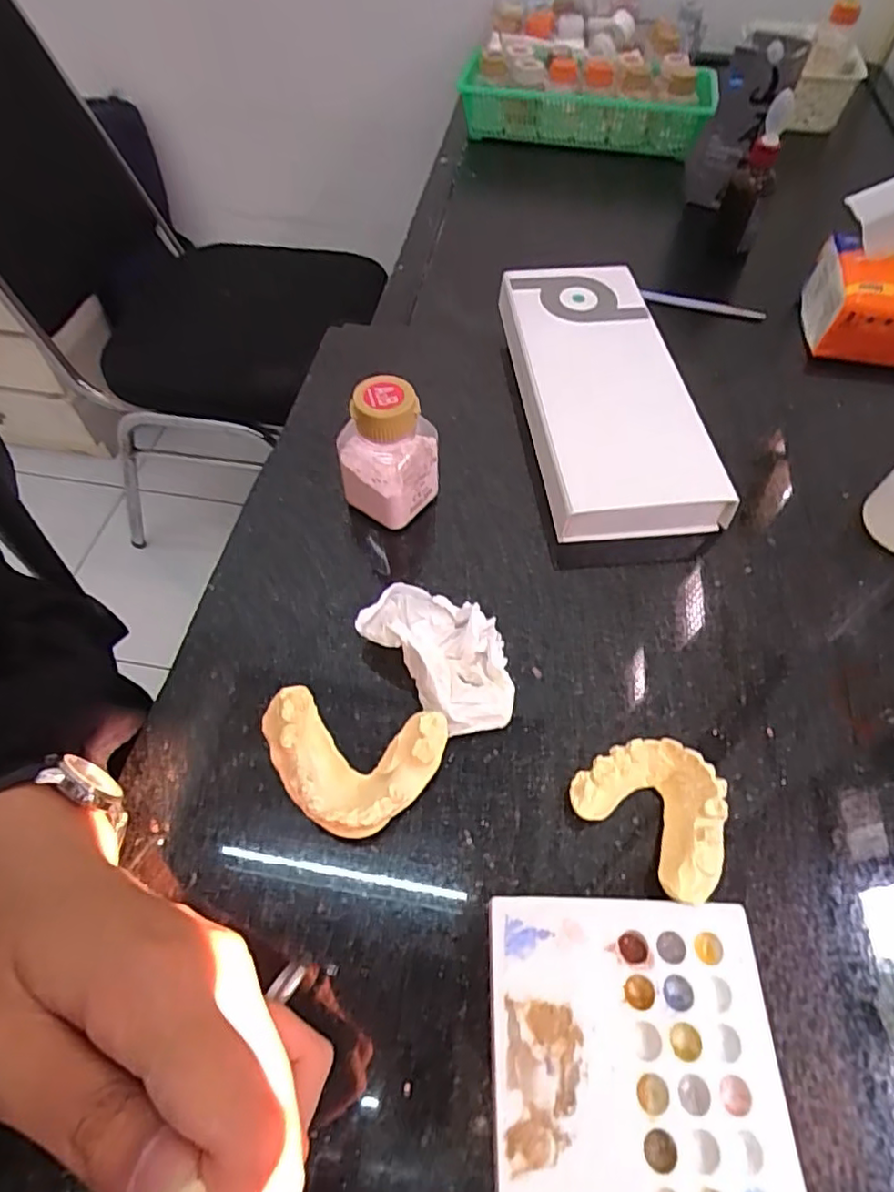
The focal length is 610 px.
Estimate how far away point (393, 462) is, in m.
0.295
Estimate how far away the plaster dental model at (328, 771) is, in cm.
24.8
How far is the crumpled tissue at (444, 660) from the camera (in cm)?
28.0
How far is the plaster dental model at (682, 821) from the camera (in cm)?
24.5
